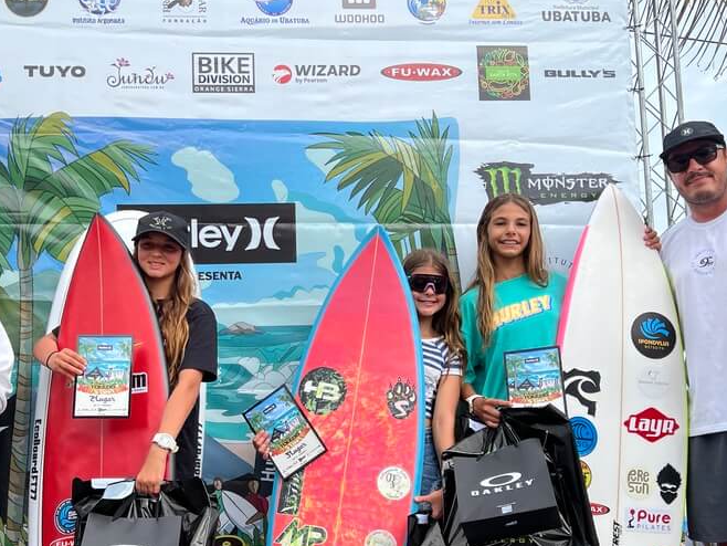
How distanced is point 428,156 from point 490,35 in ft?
1.88

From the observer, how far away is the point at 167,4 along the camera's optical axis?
3.67 m

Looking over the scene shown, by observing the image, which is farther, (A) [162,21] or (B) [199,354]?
(A) [162,21]

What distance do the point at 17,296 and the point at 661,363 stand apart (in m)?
2.39

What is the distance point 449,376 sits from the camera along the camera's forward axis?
3169mm

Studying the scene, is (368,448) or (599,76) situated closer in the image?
(368,448)

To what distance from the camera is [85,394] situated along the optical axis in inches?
113

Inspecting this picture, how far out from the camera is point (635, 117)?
393 cm

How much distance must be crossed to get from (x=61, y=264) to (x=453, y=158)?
1591mm

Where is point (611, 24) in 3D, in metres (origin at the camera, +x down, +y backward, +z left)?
(-1.01, -3.96, -1.01)

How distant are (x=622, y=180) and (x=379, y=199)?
3.28ft

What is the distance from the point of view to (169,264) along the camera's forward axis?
2.94 meters

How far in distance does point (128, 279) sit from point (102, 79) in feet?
3.08

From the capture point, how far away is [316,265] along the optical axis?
3.57 m

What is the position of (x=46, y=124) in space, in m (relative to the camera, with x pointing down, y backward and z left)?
(-0.58, -3.50, 1.22)

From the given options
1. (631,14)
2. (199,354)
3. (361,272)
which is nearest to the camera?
(199,354)

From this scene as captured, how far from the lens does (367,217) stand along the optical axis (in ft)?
12.0

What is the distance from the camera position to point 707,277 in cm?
314

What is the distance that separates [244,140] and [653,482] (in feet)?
6.48

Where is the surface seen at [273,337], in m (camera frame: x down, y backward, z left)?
(0.25, -3.50, 0.35)

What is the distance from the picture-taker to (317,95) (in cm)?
371

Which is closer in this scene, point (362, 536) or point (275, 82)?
point (362, 536)

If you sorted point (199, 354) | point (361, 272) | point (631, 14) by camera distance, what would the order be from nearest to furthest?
point (199, 354), point (361, 272), point (631, 14)
